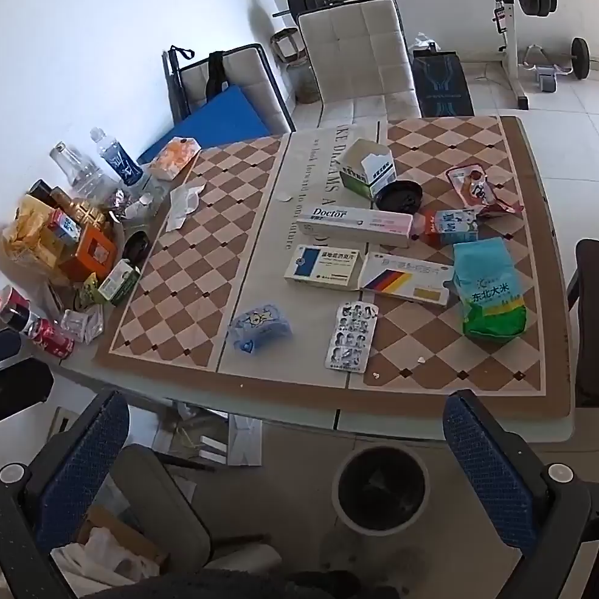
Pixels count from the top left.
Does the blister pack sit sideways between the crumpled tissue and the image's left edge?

no

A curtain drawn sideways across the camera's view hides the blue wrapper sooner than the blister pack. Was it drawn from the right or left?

left

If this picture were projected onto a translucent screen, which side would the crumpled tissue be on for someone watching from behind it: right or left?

right

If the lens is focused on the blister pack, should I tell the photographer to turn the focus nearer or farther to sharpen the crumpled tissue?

farther

